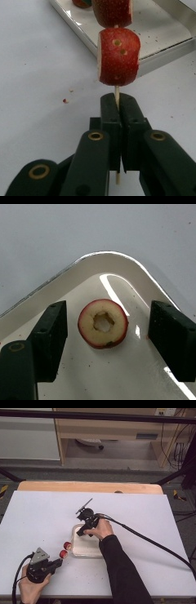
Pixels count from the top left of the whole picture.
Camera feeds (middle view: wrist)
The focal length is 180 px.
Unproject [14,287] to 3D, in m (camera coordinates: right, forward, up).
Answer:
(-0.064, 0.133, 0.011)

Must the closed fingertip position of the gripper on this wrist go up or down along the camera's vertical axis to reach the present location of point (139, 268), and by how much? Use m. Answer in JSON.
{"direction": "up", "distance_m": 0.026}

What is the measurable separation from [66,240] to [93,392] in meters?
0.109

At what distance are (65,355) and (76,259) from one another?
69mm

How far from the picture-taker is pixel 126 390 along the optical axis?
11.1 cm

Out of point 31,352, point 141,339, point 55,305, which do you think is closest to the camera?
point 31,352

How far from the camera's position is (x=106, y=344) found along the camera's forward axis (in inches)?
3.86

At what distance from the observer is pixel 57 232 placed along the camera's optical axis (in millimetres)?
136

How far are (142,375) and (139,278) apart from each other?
0.199 ft

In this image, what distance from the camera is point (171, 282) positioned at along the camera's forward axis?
0.122 meters

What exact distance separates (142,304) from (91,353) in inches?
1.83

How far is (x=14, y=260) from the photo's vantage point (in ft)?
0.447

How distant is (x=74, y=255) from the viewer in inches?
5.20

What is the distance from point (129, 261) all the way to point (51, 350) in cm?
7.1

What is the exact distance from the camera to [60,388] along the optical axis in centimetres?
11.5

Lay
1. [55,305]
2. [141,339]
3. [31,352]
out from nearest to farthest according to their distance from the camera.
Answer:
[31,352] < [55,305] < [141,339]

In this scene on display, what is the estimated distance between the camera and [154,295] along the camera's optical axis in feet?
0.361

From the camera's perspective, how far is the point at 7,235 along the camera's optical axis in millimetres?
140

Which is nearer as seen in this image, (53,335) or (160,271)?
(53,335)

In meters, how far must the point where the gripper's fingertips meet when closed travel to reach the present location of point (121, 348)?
0.026

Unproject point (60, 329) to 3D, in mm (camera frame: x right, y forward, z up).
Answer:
(-18, 84, -13)

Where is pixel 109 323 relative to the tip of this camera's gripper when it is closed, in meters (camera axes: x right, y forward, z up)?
(0.002, -0.007, -0.006)

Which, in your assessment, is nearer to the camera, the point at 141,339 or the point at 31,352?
the point at 31,352

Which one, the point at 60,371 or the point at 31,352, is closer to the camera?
the point at 31,352

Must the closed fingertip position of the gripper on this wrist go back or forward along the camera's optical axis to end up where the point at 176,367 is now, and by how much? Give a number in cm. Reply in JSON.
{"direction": "back", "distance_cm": 4.0}

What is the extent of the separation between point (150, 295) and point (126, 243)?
0.044 metres

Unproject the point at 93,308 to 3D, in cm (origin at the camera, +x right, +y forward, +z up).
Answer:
(-0.3, 10.4, -0.4)
